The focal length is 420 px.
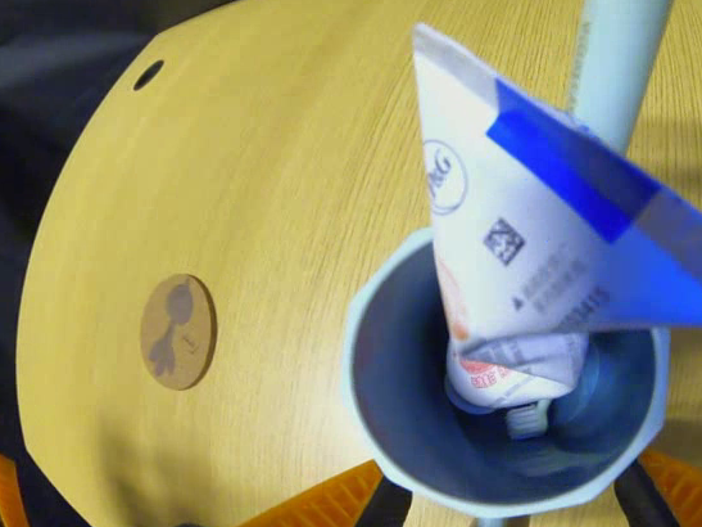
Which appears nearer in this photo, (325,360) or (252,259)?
(325,360)

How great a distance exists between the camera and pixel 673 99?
170 mm

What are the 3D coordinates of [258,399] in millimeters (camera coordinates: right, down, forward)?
(-61, 88, 235)

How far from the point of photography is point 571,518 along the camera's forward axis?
140 mm

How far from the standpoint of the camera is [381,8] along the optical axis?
0.303 metres

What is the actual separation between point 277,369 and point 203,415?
79 millimetres

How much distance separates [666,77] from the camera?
0.175 metres

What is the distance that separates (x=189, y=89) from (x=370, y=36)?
21.5 centimetres

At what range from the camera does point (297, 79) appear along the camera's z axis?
1.004 ft

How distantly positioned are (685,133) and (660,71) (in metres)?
0.059

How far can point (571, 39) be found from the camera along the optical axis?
0.213m

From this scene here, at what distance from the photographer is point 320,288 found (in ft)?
0.767

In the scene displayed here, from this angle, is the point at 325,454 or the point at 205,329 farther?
the point at 205,329

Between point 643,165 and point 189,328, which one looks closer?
point 643,165

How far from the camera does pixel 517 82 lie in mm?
219

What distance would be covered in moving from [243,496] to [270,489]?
2.8 cm

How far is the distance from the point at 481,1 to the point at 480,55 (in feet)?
0.266

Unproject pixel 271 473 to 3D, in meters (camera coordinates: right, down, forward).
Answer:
(-0.060, 0.138, 0.220)

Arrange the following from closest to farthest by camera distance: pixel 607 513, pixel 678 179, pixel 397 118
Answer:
pixel 607 513 < pixel 678 179 < pixel 397 118

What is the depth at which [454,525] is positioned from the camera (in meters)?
0.166

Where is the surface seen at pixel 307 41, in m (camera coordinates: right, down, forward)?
(-0.060, -0.220, 0.324)

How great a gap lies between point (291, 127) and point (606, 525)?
0.336m

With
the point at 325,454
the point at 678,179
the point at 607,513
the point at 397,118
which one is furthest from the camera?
the point at 397,118
